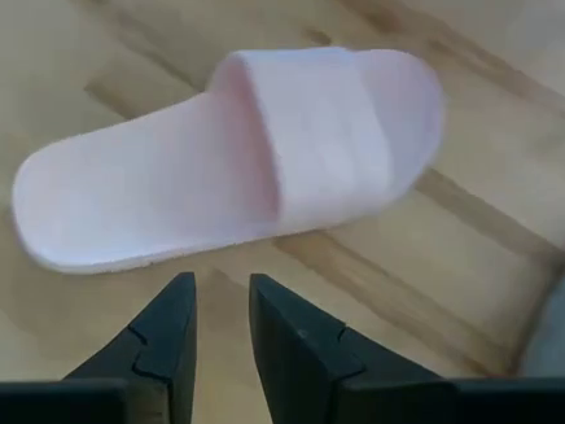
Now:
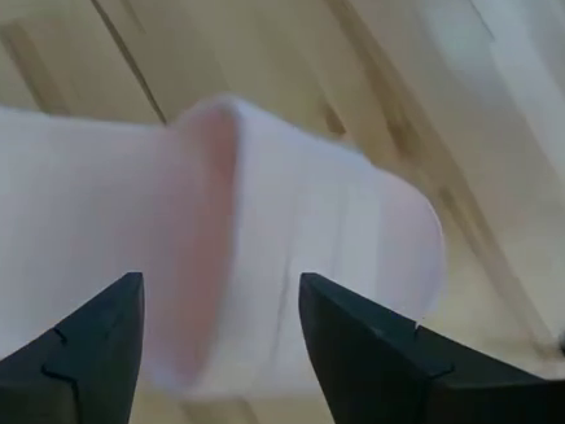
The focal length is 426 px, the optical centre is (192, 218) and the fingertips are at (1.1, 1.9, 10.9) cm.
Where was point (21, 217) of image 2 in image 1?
[146, 176]
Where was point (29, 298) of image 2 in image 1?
[165, 219]
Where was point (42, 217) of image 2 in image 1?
[156, 172]
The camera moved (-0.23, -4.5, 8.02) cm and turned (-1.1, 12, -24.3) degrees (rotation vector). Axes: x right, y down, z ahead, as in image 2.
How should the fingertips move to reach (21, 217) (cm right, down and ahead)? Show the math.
In image 1: (146, 176)
Lens distortion: small
With the camera's turn undone = (146, 176) rotated by (1.1, -12, 24.3) degrees = (79, 131)
Shift in y = 131 - 217 = -86 px
Pixels from centre = 131 - 218 = -87 px
Depth = (focal length · move down - pixels from centre · move ahead) / shift = (426 · (-4.5) - (-87) · 8.02) / (-86) = (-1917 - (-697.74)) / (-86) = -1219.26 / (-86) = 14.2 cm
Right of the camera = (x - centre x) · depth / focal length = (21 - 192) · 14.2 / 426 = -5.7 cm
Down from the camera = (y - centre y) · depth / focal length = (217 - 218) · 14.2 / 426 = 0.0 cm
From the fingertips = (right, down, depth) - fingertips = (-5.7, 0.0, 14.2) - (1.1, 1.9, 10.9) = (-6.8, -1.9, 3.3) cm
Would closing now pinch that exact spot? no
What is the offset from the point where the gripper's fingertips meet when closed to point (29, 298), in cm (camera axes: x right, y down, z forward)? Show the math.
In image 1: (165, 219)
Lens distortion: small
With the camera's turn undone = (165, 219) rotated by (1.1, -12, 24.3) degrees = (79, 180)
Shift in y = 180 - 298 = -118 px
Pixels from centre = 180 - 218 = -38 px
Depth = (focal length · move down - pixels from centre · move ahead) / shift = (426 · (-4.5) - (-38) · 8.02) / (-118) = (-1917 - (-304.76)) / (-118) = -1612.24 / (-118) = 13.7 cm
Right of the camera = (x - centre x) · depth / focal length = (29 - 192) · 13.7 / 426 = -5.2 cm
Down from the camera = (y - centre y) · depth / focal length = (298 - 218) · 13.7 / 426 = 2.6 cm
From the fingertips = (right, down, depth) - fingertips = (-5.2, 2.6, 13.7) - (1.1, 1.9, 10.9) = (-6.3, 0.7, 2.8) cm
Would closing now pinch that exact spot? no
